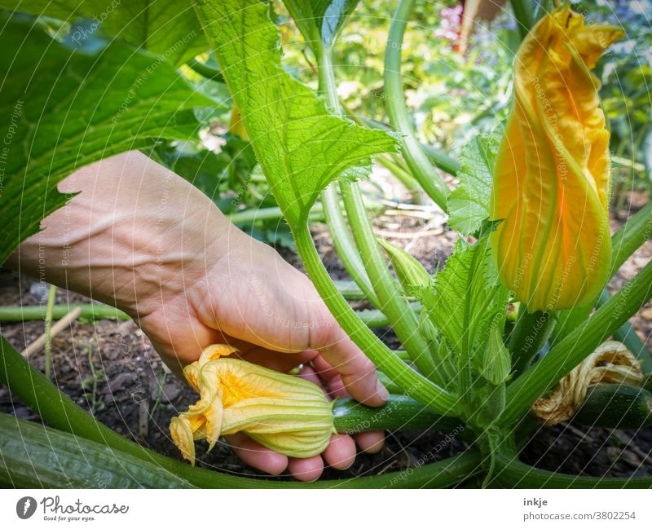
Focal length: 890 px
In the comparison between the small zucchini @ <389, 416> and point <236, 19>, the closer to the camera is point <236, 19>.
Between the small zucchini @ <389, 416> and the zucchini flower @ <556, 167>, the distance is 170 mm.
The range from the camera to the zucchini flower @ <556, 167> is 346 mm.
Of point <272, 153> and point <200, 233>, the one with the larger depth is point <200, 233>.
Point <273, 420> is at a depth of 424 mm.
